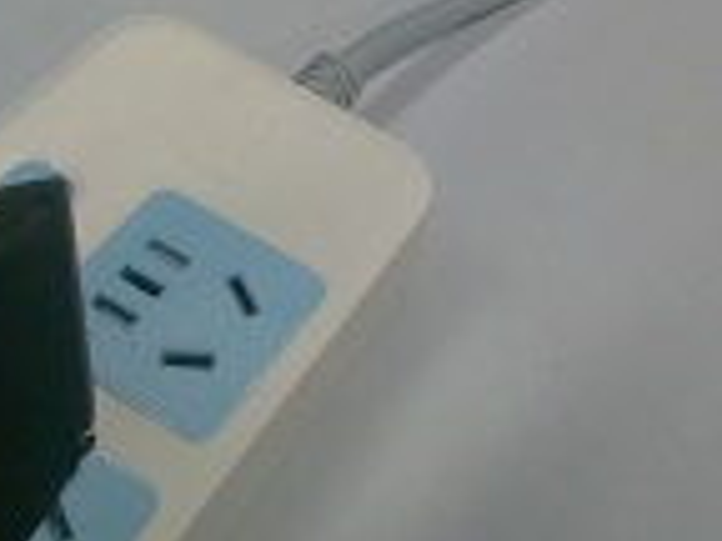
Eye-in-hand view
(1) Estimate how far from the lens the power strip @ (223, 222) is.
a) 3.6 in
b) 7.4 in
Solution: b
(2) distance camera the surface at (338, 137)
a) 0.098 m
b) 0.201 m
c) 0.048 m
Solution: b
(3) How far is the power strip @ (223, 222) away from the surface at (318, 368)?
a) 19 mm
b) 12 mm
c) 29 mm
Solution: c
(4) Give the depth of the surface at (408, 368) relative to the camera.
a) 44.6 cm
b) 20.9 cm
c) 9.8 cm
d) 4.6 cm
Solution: b
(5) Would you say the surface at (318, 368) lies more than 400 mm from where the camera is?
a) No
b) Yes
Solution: a
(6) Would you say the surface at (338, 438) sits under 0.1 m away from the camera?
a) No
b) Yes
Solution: a
